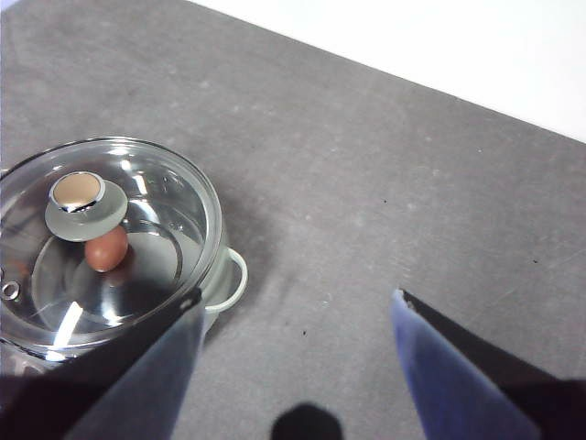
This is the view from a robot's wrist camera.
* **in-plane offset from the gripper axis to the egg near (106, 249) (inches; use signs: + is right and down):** (-8.2, 4.7)
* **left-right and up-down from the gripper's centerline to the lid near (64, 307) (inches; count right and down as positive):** (-10.0, 7.1)
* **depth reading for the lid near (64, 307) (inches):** 17.7
